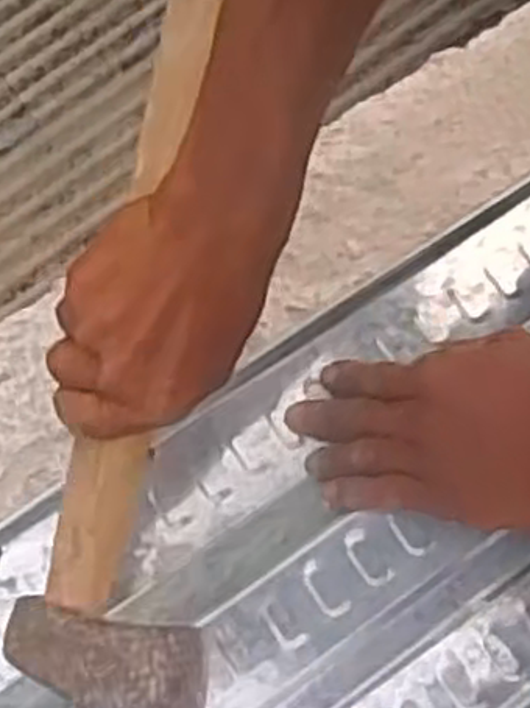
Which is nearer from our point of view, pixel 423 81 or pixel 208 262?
pixel 208 262

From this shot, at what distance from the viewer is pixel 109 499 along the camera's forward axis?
19.65 inches

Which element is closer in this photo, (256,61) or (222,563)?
(256,61)

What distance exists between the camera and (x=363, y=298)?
0.644 meters

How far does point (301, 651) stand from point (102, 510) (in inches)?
5.14

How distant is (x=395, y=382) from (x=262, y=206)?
0.164m

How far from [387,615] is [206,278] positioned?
205mm

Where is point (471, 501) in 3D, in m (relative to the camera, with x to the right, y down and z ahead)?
(0.101, 0.072, 0.546)

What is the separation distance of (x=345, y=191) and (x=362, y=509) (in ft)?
0.687

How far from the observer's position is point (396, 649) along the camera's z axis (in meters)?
0.555

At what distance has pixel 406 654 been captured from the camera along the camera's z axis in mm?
554

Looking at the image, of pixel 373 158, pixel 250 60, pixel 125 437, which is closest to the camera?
pixel 250 60

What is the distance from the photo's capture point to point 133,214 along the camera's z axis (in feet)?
1.596

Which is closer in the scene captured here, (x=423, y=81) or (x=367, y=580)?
(x=367, y=580)

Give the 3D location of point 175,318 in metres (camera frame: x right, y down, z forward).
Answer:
(-0.038, -0.015, 0.471)

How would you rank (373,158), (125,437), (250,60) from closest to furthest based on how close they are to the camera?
(250,60), (125,437), (373,158)

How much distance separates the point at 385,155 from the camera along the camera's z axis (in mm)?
687

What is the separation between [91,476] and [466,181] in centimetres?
31.5

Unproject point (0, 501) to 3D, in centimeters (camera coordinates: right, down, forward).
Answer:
(-14.6, 8.1, 61.3)

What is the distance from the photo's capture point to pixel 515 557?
0.567 metres

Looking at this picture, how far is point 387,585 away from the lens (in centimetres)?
56.4

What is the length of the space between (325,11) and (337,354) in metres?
0.256

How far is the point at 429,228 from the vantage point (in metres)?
0.669
